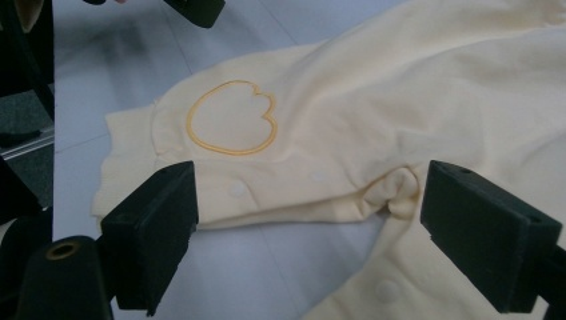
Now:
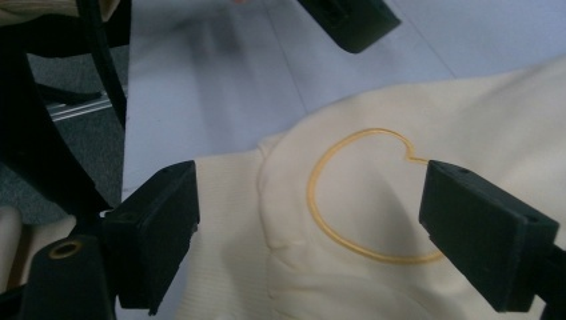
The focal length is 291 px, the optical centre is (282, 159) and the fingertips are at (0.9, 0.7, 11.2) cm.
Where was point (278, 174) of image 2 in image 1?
[163, 112]
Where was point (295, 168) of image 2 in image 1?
[179, 111]
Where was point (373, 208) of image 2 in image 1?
[231, 126]
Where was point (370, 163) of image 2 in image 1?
[230, 102]
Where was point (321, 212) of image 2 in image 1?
[194, 133]
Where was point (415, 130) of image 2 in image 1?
[262, 78]
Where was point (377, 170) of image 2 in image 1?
[234, 104]
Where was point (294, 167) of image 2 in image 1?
[178, 110]
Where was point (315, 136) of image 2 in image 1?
[193, 90]
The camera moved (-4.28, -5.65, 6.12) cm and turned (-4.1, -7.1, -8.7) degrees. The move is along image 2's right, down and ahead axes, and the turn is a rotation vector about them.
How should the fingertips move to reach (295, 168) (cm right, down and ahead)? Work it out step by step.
In image 1: (179, 111)
Lens distortion: small
Corrected for the turn = (179, 111) rotated by (4.1, 7.1, 8.7) degrees = (226, 79)
Parallax in y = 79 - 168 = -89 px
Pixels from centre = 79 - 159 = -80 px
Depth = (focal length * move down - pixels from centre * move ahead) / parallax = (291 * (-5.65) - (-80) * 6.12) / (-89) = (-1644.15 - (-489.6)) / (-89) = -1154.55 / (-89) = 13.0 cm
Right of the camera = (x - centre x) * depth / focal length = (295 - 282) * 13.0 / 291 = 0.6 cm
Down from the camera = (y - centre y) * depth / focal length = (168 - 159) * 13.0 / 291 = 0.4 cm
Offset = (right, down, depth) - fingertips = (0.6, 0.4, 13.0) - (0.9, 0.7, 11.2) = (-0.3, -0.3, 1.8) cm
Is that point where the fingertips would close? no
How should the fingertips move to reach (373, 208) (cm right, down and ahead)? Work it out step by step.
In image 1: (231, 126)
Lens distortion: small
Corrected for the turn = (231, 126) rotated by (4.1, 7.1, 8.7) degrees = (274, 101)
Parallax in y = 101 - 208 = -107 px
Pixels from centre = 101 - 159 = -58 px
Depth = (focal length * move down - pixels from centre * move ahead) / parallax = (291 * (-5.65) - (-58) * 6.12) / (-107) = (-1644.15 - (-354.96)) / (-107) = -1289.19 / (-107) = 12.0 cm
Right of the camera = (x - centre x) * depth / focal length = (373 - 282) * 12.0 / 291 = 3.8 cm
Down from the camera = (y - centre y) * depth / focal length = (208 - 159) * 12.0 / 291 = 2.0 cm
Offset = (right, down, depth) - fingertips = (3.8, 2.0, 12.0) - (0.9, 0.7, 11.2) = (2.9, 1.3, 0.8) cm
Is that point where the fingertips would close? maybe
